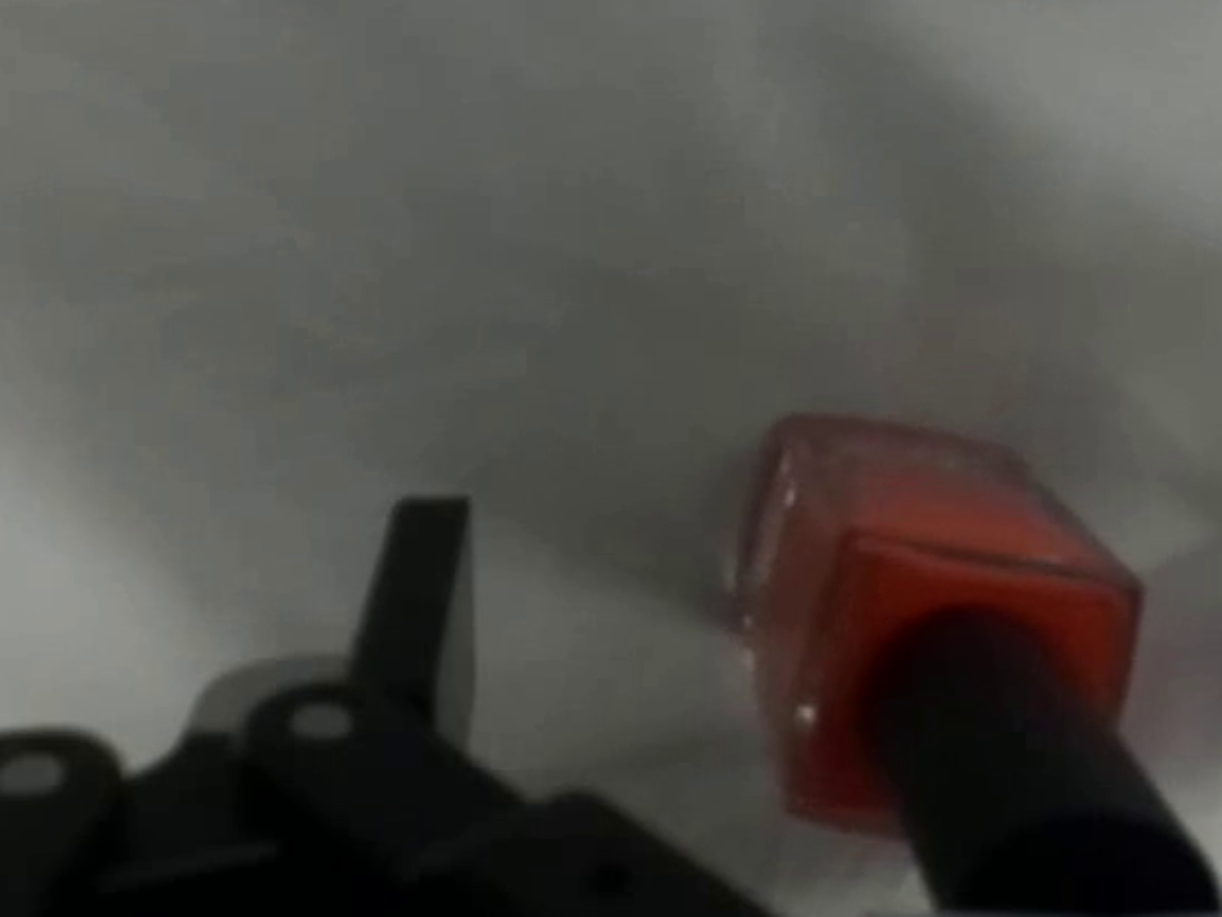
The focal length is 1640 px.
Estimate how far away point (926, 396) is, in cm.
17.4
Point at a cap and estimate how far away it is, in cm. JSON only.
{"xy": [1044, 797], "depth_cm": 11.4}
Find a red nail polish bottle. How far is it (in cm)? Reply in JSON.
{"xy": [922, 585], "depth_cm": 13.7}
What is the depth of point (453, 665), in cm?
13.6
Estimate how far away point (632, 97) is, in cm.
16.8
